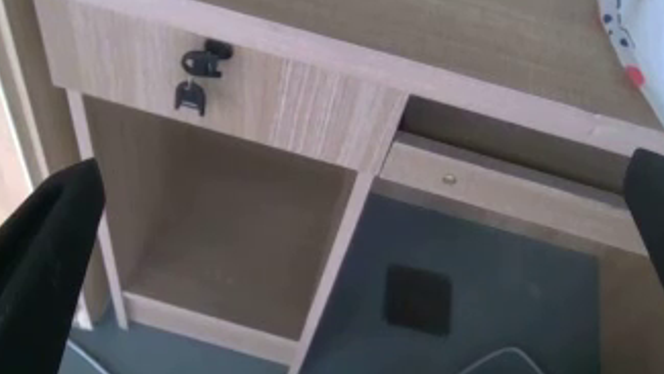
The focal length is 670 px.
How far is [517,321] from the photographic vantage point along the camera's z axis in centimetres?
104.8

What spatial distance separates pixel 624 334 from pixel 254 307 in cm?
56.3

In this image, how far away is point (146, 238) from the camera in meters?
0.84

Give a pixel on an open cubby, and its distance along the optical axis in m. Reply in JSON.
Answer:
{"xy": [227, 236], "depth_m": 0.878}

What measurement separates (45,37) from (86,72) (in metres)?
0.04

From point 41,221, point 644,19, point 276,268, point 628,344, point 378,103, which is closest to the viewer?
point 41,221

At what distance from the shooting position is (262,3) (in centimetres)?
43.0

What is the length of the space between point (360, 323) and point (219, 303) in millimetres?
243

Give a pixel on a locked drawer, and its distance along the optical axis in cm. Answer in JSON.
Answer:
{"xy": [197, 70], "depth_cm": 44.9}

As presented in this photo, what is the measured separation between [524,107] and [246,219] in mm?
532

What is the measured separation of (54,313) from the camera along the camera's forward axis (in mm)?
103

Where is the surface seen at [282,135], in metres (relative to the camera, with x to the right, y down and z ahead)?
(-0.039, -0.038, 0.509)

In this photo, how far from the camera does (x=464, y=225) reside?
45.18 inches

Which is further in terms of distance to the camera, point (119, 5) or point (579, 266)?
point (579, 266)

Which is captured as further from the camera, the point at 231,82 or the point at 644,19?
the point at 231,82

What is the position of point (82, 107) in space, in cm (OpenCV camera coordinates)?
(-20.8, -6.6, 54.6)

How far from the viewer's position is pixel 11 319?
8.7cm

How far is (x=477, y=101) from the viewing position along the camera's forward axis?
436 millimetres

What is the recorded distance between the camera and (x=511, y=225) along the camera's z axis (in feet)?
3.85
